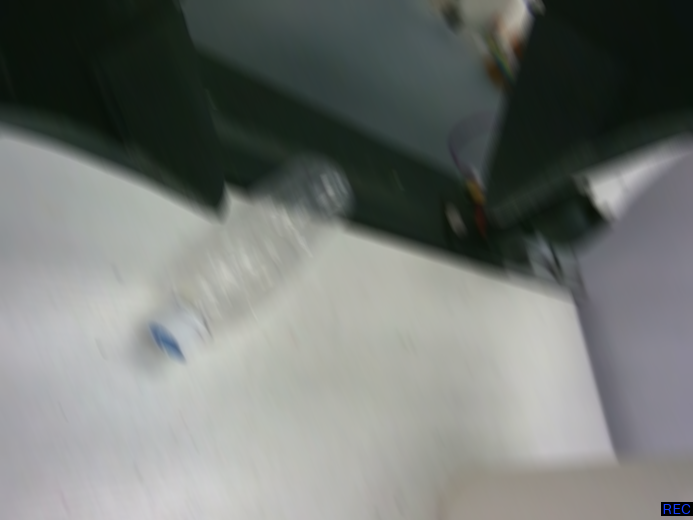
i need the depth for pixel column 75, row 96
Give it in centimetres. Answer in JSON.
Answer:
{"answer_cm": 6.7}
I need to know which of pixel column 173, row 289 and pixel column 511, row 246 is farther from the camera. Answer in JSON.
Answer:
{"answer": "pixel column 511, row 246"}
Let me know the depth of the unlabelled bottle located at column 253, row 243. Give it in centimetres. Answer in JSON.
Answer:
{"answer_cm": 30.7}
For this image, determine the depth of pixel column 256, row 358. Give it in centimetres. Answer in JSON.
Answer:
{"answer_cm": 33.9}
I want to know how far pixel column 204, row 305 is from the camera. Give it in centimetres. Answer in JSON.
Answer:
{"answer_cm": 28.5}
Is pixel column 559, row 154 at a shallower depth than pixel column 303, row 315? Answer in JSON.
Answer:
{"answer": true}
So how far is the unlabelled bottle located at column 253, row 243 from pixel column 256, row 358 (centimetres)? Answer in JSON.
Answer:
{"answer_cm": 9.6}
